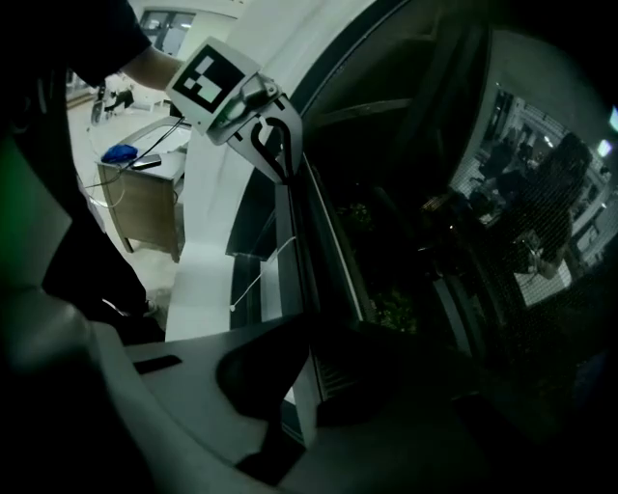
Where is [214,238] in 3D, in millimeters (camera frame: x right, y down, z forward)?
(-519, -23, 714)

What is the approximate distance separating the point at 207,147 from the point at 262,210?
311 millimetres

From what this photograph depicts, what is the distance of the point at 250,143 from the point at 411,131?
0.47 m

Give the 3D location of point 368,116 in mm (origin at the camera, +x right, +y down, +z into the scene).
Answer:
(155, -339, 301)

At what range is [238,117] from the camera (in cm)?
13.5

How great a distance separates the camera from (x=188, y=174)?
1.318 ft

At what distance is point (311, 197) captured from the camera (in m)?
0.17

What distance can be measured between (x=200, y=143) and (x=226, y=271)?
0.67 metres

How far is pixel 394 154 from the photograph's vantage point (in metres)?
0.39

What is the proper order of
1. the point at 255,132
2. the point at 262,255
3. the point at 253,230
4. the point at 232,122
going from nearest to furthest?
the point at 232,122 → the point at 255,132 → the point at 253,230 → the point at 262,255

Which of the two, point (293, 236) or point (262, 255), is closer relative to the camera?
point (293, 236)

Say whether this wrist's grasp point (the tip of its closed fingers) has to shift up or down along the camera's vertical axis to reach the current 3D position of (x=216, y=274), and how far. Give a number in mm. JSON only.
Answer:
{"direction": "down", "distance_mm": 129}

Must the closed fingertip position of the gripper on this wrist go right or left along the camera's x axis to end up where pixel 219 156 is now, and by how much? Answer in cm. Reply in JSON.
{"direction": "left", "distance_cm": 28.8}

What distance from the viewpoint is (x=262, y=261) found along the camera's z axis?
0.87 m

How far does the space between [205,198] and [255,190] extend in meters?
0.22

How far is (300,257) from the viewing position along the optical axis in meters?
0.15

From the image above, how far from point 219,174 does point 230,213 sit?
199mm

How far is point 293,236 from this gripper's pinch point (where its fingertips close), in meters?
0.08

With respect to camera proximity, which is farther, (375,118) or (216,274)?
(216,274)

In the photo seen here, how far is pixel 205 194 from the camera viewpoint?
489 millimetres

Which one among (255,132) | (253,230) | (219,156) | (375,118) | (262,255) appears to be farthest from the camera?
(262,255)

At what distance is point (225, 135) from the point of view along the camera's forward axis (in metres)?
0.15

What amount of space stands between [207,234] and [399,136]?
0.92m

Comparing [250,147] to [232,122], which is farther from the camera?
[250,147]

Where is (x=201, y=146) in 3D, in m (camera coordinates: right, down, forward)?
(-0.340, -0.304, 0.344)

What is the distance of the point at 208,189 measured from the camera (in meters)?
0.48

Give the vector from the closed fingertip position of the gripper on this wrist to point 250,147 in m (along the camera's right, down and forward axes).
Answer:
(-0.074, -0.183, 0.063)
